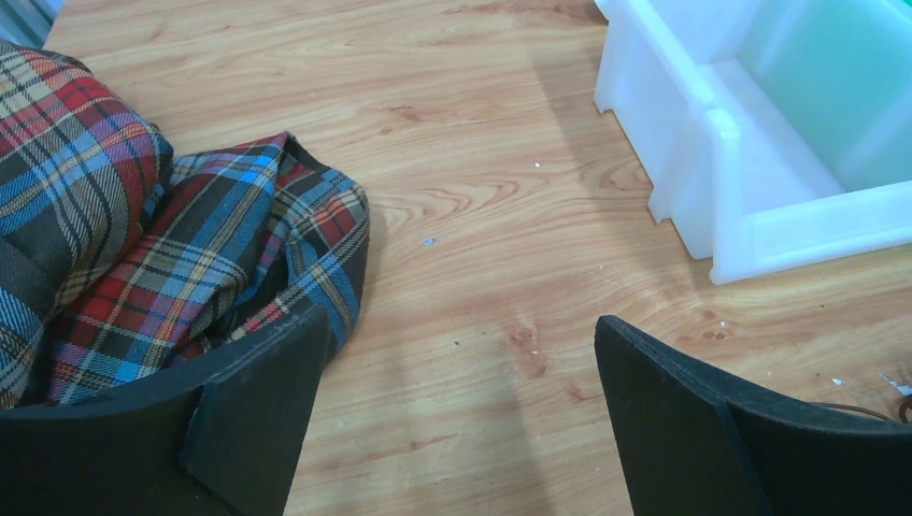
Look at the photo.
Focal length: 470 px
The white bin @ <755, 88> is fixed. To meet it, should the plaid cloth @ <166, 249> go farther from the camera or closer to the camera? Pick one of those two.
(A) farther
(B) closer
Answer:
A
If the plaid cloth @ <166, 249> were picked up and set down at the white bin @ <755, 88>, which way would it have moved across the image: left or right?
(A) right
(B) left
Answer:
A
Relative to the photo, should the white bin @ <755, 88> be pushed down or up so it arrives at the plaid cloth @ <166, 249>?
(A) up
(B) down
Answer:
B
